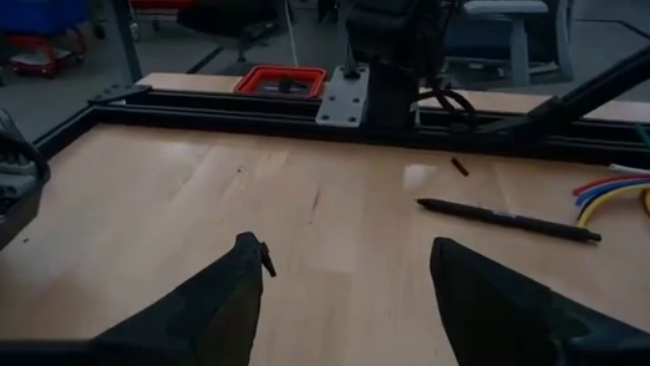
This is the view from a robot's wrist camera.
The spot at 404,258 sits 0.315 m from the camera.
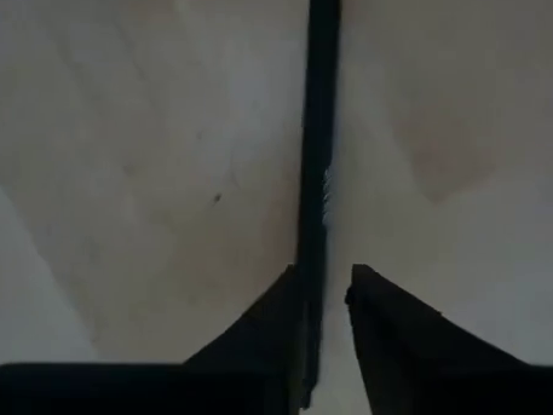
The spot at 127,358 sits 0.136 m from the camera.
